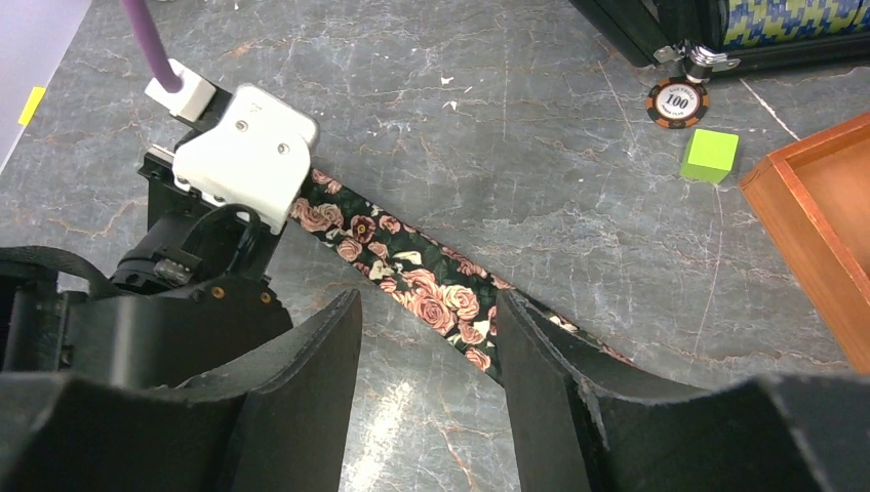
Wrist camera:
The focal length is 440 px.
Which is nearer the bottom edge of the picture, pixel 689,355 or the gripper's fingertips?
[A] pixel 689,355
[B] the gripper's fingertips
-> A
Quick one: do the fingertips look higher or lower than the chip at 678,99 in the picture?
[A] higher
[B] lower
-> B
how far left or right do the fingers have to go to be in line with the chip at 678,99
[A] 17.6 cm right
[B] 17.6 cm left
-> A
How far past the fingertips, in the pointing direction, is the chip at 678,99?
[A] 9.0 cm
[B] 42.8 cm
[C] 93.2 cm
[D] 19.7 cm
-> D
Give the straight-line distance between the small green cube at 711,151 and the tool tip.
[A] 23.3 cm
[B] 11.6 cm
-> A
